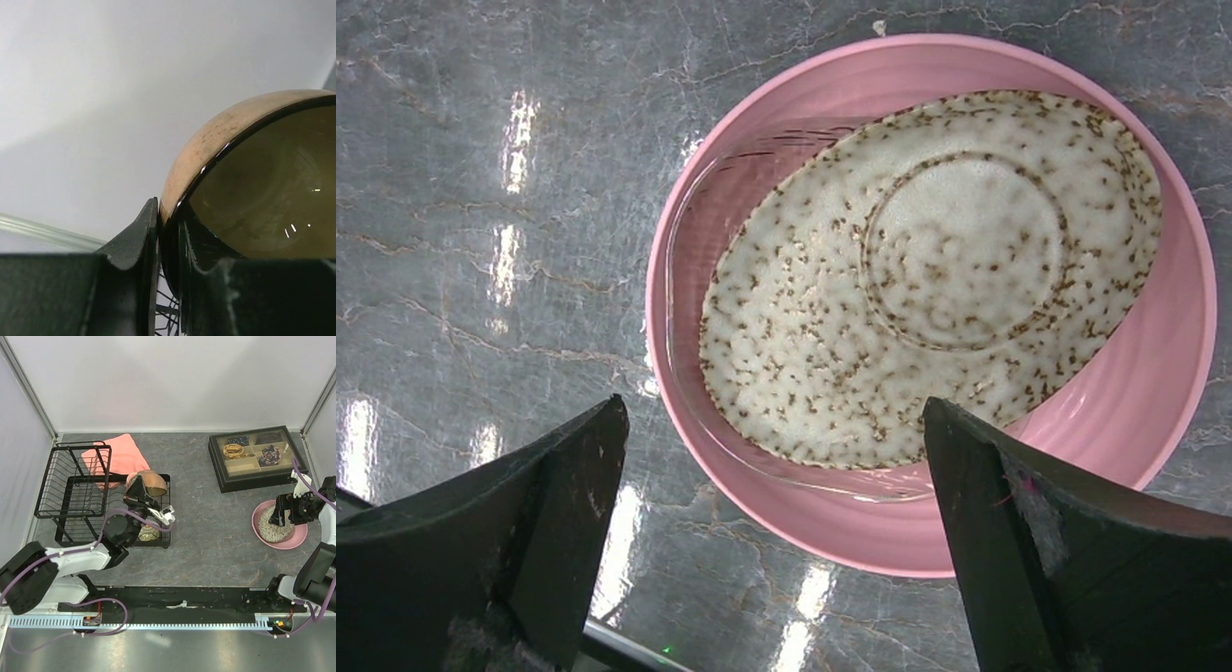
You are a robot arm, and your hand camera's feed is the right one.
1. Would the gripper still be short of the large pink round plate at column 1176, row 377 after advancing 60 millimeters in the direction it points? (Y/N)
N.
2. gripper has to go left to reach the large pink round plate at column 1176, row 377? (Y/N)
N.
